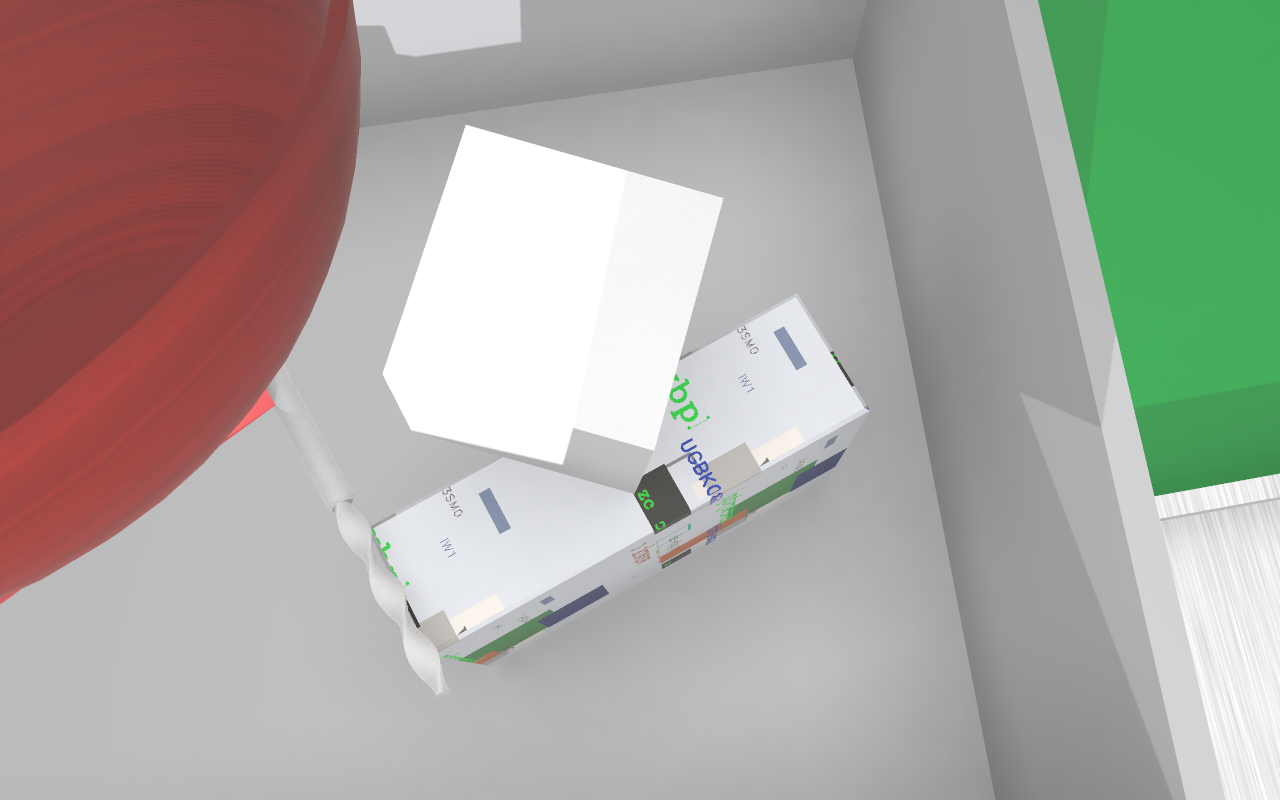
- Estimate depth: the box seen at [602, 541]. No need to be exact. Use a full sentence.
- The range from the camera to the box seen at [602, 541] is 9 inches.
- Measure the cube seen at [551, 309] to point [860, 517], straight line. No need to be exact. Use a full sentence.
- The estimated distance from point [860, 517] to the cube seen at [551, 309] is 5 inches.
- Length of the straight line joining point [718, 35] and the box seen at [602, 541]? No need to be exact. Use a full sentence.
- The direct distance between point [718, 35] and the box seen at [602, 541] works out to 6 inches.
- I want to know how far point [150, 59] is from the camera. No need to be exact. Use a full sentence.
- The camera is separated from point [150, 59] by 9 inches.
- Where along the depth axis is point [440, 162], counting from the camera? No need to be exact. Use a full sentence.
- Measured from the camera, point [440, 162] is 13 inches away.
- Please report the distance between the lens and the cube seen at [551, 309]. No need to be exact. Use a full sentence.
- The camera is separated from the cube seen at [551, 309] by 8 inches.
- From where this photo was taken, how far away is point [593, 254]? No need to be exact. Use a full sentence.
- Judging by eye, point [593, 254] is 8 inches from the camera.
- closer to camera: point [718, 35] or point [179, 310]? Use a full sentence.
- Of the two, point [718, 35] and point [179, 310], the one nearest the camera is point [179, 310].
